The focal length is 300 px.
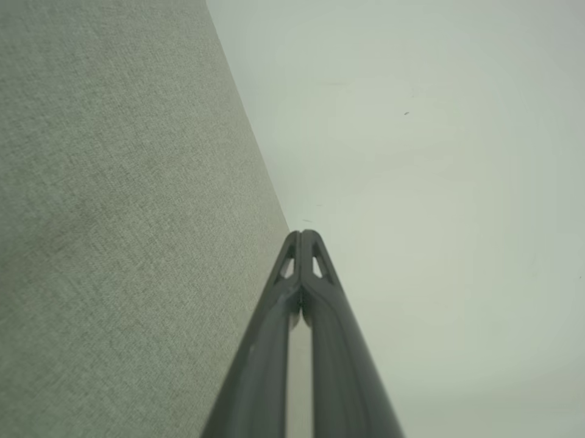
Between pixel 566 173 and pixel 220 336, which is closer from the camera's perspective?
pixel 220 336

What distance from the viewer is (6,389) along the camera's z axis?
0.12m

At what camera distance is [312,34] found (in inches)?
17.95

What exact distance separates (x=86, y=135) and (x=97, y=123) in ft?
0.04

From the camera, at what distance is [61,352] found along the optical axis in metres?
0.14

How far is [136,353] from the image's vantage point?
17.5cm

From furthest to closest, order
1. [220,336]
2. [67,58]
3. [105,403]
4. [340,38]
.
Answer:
[340,38], [220,336], [67,58], [105,403]

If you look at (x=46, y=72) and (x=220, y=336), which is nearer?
(x=46, y=72)

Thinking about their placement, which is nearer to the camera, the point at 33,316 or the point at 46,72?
the point at 33,316

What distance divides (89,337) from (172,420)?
0.279ft

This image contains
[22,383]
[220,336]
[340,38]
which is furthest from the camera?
[340,38]

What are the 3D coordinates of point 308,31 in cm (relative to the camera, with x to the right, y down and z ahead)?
(2.5, -28.5, 45.5)

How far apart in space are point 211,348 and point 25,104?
0.20 meters

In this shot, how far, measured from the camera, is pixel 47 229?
145 millimetres

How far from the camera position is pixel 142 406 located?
0.17 m

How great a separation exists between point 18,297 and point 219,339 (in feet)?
0.49

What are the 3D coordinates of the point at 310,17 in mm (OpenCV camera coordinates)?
(27, -303, 448)

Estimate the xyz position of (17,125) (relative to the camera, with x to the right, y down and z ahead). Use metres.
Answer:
(-0.134, -0.046, 0.142)

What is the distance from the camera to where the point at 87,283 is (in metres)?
0.16

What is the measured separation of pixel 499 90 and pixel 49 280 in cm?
58.3

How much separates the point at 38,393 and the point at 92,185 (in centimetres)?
11.0

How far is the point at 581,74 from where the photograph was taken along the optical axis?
0.42m

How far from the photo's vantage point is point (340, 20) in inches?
17.48
